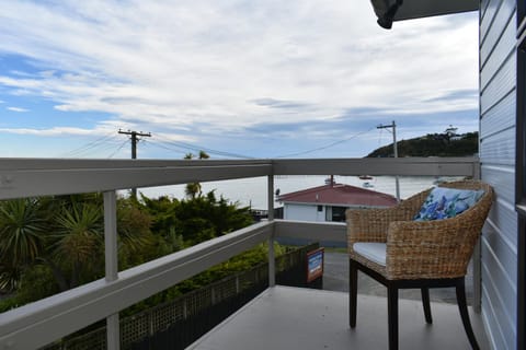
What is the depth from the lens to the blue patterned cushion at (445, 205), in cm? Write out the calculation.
Opposite edges: (414, 219), (484, 191)
Real size parallel to the image plane ≈ 41.7 cm
Size in the image = √((484 - 414)² + (219 - 191)²) = 75 px
Focal length ≈ 380 px
Distance from the camera = focal length · real size / size in the image = 380 · 41.7 / 75 = 211.3 cm
